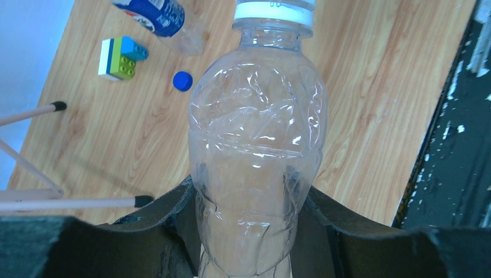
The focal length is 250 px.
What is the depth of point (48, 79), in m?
0.544
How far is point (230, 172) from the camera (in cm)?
8.9
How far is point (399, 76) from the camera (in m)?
0.285
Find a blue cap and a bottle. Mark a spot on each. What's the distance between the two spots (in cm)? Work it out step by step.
Blue cap: at (183, 78), depth ≈ 38.6 cm
Bottle: at (258, 101), depth ≈ 8.9 cm
Gap in the image plane ≈ 13.5 cm
Depth gap = 38.6 − 8.9 = 29.7 cm
Distance = √(gap in the image plane² + depth gap²) = √(13.5² + 29.7²) = 32.6 cm
